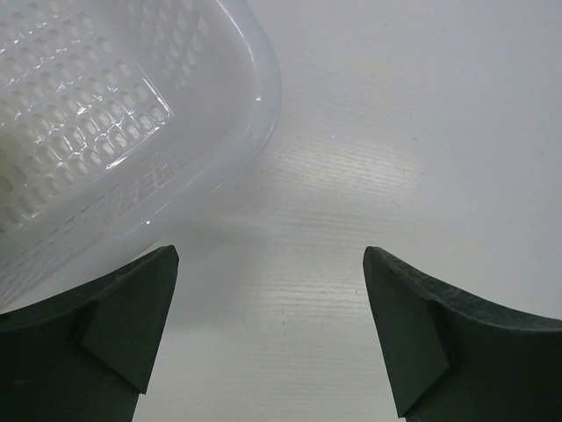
Question: How much farther off is the spot at pixel (291, 256) than the spot at pixel (80, 387) in centimetres?
Answer: 17.0 cm

Question: How much farther off is the spot at pixel (270, 390) than the spot at pixel (75, 322) in centimetres?
Answer: 18.0 cm

Question: How much farther off is the spot at pixel (363, 211) than the spot at pixel (58, 226) in centimetres?
Answer: 4.9 cm

Question: Give me the range from the camera to the spot at pixel (507, 62). Measure in centimetres.
Answer: 27.0 cm

